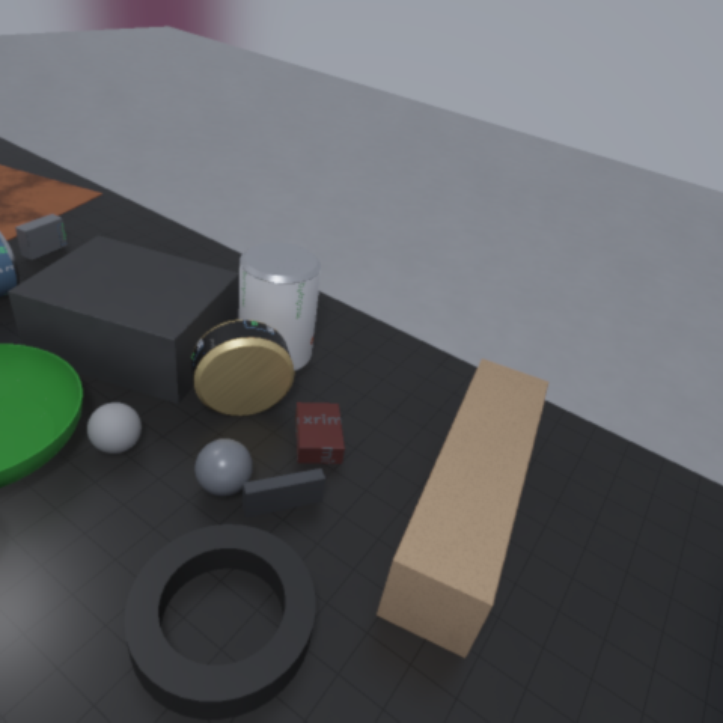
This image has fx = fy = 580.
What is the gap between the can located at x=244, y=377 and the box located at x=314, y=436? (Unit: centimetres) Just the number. 1.3
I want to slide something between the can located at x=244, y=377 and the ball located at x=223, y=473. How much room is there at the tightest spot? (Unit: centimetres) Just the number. 5.2
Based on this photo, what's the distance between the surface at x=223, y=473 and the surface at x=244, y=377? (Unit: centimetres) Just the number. 9.5
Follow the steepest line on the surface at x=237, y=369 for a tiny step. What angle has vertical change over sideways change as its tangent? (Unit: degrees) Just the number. 90
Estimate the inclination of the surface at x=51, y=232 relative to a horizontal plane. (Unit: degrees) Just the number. 90
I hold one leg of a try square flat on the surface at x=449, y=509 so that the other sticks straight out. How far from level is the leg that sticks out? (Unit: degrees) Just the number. 90
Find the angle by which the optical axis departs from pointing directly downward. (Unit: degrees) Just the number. 53
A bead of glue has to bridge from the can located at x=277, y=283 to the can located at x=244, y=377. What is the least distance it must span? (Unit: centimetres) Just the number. 1.8
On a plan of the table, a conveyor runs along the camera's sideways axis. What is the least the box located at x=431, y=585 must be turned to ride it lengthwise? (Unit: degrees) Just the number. 67
